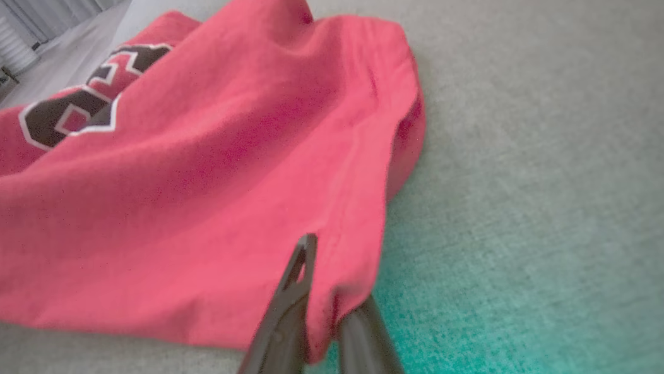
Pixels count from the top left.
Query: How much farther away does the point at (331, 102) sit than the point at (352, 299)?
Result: 7.2 cm
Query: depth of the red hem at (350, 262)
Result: 7.7 cm
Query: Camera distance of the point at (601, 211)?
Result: 9.1 cm
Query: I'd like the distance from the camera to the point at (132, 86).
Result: 14.0 cm
